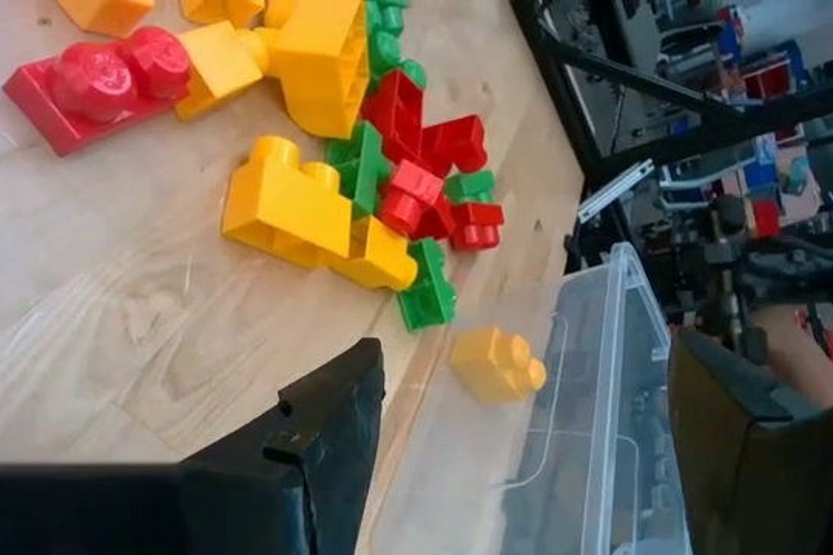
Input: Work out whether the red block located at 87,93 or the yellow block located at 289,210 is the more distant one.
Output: The yellow block.
